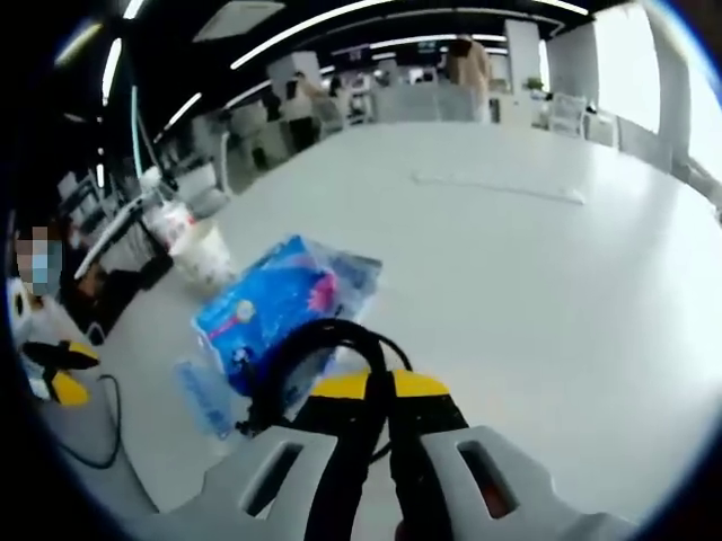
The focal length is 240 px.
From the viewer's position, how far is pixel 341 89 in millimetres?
2403

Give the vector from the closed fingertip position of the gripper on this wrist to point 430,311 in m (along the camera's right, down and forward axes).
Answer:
(0.037, -0.017, 0.062)

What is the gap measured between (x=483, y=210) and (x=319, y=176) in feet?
1.137

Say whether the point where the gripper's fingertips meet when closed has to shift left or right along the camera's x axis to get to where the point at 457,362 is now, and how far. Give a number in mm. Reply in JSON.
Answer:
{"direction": "right", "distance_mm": 50}

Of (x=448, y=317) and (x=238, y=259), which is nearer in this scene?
(x=448, y=317)

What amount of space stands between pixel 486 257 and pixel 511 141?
49.8cm

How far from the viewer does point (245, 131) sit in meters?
3.332

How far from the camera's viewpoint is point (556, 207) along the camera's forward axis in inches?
10.22

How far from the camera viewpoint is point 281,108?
8.510 feet

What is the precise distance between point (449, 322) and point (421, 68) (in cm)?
343.6

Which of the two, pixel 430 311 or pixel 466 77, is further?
pixel 466 77

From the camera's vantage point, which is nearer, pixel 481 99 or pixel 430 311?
pixel 430 311

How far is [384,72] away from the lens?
2514 mm

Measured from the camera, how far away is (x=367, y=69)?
2545 millimetres

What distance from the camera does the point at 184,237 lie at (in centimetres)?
22.9

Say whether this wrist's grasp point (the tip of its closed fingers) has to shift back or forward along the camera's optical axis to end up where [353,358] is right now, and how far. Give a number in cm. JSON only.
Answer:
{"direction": "forward", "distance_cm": 4.0}

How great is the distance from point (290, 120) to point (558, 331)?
3427 millimetres

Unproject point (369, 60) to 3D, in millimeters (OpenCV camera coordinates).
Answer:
(-27, -2865, 2442)

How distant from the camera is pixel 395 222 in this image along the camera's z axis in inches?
11.56

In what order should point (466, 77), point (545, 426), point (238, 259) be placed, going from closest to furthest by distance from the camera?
1. point (545, 426)
2. point (238, 259)
3. point (466, 77)

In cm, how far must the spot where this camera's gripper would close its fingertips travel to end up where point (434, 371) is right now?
4.5

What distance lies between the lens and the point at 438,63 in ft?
7.168

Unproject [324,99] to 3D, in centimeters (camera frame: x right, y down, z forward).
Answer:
(-57.8, -203.0, 239.7)

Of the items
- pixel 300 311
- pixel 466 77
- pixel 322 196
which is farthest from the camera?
pixel 466 77

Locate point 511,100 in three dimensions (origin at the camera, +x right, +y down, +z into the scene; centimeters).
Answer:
(164.8, -192.9, 195.7)

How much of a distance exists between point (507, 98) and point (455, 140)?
2.558 meters

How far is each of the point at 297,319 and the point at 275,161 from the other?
4148 millimetres
